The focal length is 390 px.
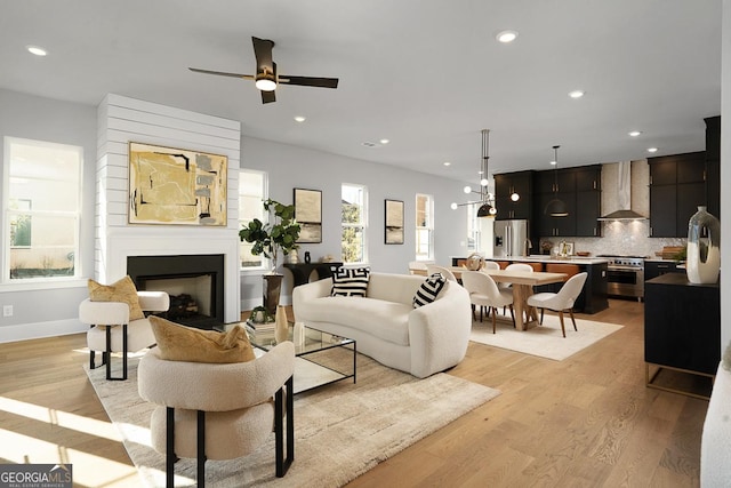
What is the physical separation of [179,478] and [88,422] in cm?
102

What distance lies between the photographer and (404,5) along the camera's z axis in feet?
8.68

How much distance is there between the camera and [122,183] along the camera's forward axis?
4.46 meters

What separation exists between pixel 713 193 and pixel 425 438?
5.09 m

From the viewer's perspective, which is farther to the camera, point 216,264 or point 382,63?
point 216,264

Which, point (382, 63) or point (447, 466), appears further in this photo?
point (382, 63)

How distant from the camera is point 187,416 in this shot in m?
1.65

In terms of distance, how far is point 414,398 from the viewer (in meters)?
2.76

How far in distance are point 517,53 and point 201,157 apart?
3.89 metres

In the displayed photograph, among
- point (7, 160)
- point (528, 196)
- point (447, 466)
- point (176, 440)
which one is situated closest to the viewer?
point (176, 440)

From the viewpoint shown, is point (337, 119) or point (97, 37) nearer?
point (97, 37)

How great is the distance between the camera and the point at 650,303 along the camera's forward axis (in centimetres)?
299

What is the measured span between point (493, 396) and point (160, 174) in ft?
14.3

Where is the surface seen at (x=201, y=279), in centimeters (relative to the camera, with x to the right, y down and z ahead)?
(-226, 49, 532)

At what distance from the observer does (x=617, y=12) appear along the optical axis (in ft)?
8.85

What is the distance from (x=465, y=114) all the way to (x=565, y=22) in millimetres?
2133

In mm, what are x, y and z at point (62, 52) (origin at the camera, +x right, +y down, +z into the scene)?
(-2654, -1679, 3369)

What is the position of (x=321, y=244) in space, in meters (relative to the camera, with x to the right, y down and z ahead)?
(-0.81, 0.00, 7.12)

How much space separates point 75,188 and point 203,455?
4.54 meters

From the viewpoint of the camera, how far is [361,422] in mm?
2396

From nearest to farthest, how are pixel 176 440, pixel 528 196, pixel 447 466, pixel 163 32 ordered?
pixel 176 440 → pixel 447 466 → pixel 163 32 → pixel 528 196

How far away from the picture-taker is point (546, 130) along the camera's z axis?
5.62 meters

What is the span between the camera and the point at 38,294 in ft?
14.5
